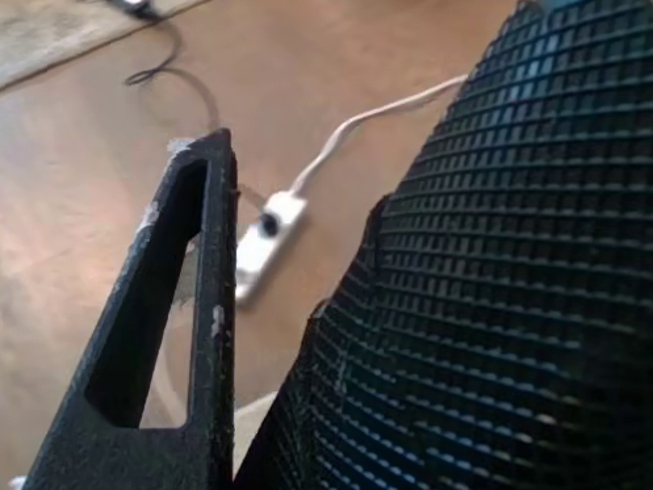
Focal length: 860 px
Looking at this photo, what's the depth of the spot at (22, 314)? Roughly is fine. 1.4 m
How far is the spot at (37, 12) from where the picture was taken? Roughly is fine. 1.8 m
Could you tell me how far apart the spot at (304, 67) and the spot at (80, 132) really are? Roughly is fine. 0.5 m
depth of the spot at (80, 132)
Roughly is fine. 1.6 m
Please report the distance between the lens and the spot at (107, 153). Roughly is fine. 1.6 m
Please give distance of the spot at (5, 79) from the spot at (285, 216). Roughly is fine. 0.7 m
